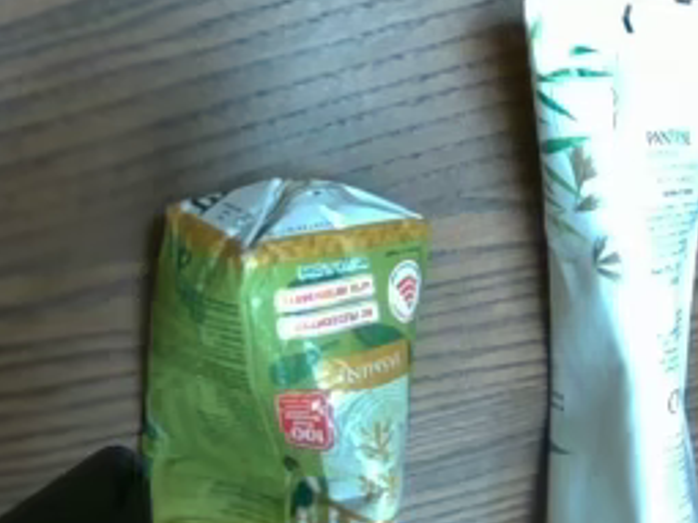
Can you tell how far the surface at <485, 469> is from the camera? I need it in cm. Number only.

26.8

Checking: how far is the surface at <318, 206> from the surface at <494, 327>? I need it in cm. Number only.

8.4

How far from the surface at <151, 409> is the surface at <387, 368>? I need it in cm. Number only.

6.3

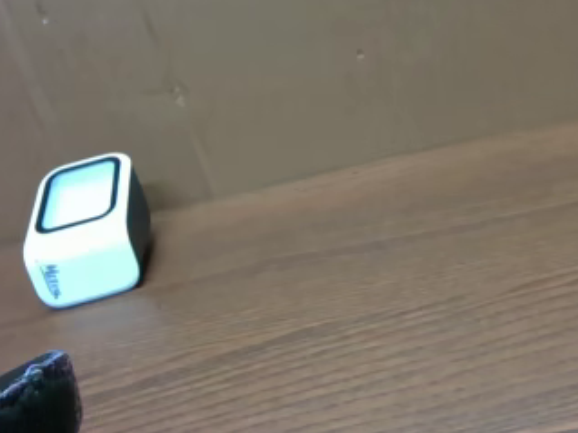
Can you tell how far the surface at <441, 345> is from the camera? I need it in cm. Number only.

37.0

Checking: how far is the surface at <102, 319> from the surface at <441, 345>? I need it in cm. Number only.

28.8

How far from the surface at <31, 294> is the surface at <211, 377>? I need it in cm. Number only.

26.7

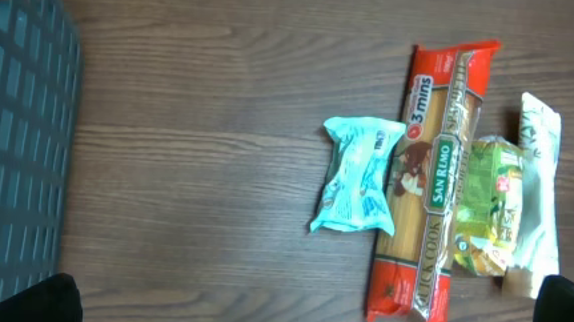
Can you tell how far the surface at <157, 304> is from the camera? I need it in cm. Number only.

42.8

Checking: how far is the surface at <27, 197> from the surface at <473, 253>? I need it in cm. Number only.

38.9

How far from the surface at <157, 304> is the surface at <159, 3>? I need it in cm. Number only.

32.2

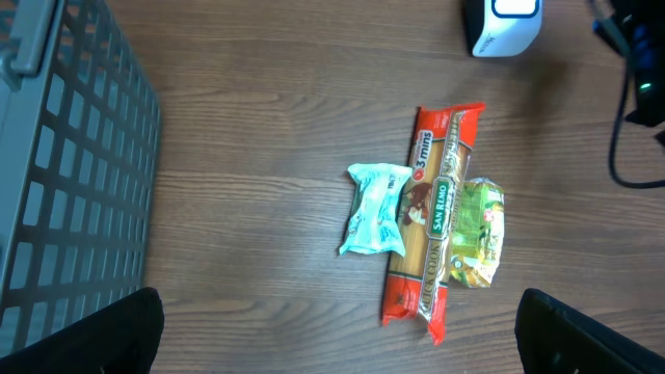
Can you tell how far the surface at <325, 263> is from the camera? I need it in cm. Number only.

44.1

Checking: how far is the surface at <149, 326> from the surface at <266, 189>? I need it in cm. Number only.

37.0

How far from the surface at <325, 263> is the surface at <387, 288>? I need it in cm. Number only.

8.4

